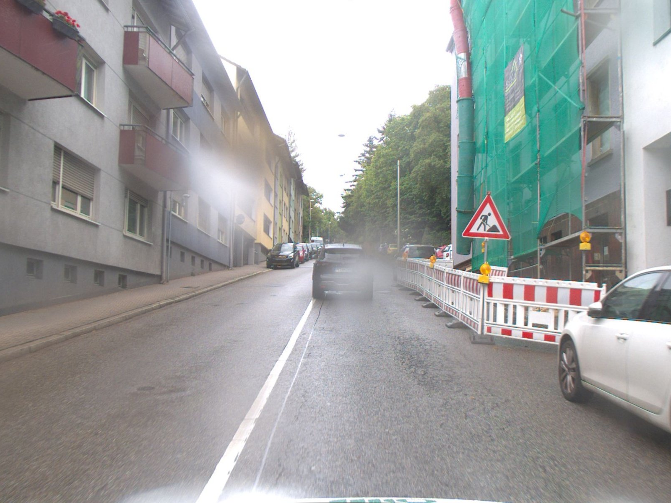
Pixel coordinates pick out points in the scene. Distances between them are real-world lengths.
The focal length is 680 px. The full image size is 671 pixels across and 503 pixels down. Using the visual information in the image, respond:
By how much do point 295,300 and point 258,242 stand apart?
111ft

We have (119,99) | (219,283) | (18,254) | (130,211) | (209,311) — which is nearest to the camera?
(18,254)

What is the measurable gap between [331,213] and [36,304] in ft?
26.9

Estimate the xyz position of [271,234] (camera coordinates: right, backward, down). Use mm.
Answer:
(-5728, -60315, -1484)

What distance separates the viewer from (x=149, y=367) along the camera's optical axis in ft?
29.1

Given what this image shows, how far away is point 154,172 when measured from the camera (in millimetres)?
20379

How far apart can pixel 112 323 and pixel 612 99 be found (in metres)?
11.1

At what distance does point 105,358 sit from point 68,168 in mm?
7965

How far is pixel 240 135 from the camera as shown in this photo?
138 feet

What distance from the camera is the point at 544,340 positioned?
426 inches

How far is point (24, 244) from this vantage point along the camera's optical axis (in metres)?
13.7

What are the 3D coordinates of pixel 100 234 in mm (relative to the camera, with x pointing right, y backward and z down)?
(-6169, -17900, -437)

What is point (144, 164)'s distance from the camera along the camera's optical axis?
1961 centimetres

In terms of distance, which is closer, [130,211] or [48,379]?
[48,379]

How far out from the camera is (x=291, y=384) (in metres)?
7.75

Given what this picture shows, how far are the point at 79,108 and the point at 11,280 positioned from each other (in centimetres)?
492

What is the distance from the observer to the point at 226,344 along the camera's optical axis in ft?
36.2

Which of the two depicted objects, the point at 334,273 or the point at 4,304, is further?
the point at 334,273

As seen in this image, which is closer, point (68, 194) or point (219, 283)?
point (68, 194)

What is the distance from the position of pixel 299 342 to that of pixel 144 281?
12.4 metres

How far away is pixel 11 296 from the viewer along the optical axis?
43.7 feet

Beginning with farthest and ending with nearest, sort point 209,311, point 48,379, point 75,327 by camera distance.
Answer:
point 209,311
point 75,327
point 48,379

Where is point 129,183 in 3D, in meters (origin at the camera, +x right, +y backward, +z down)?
(-6.13, -20.31, -1.94)
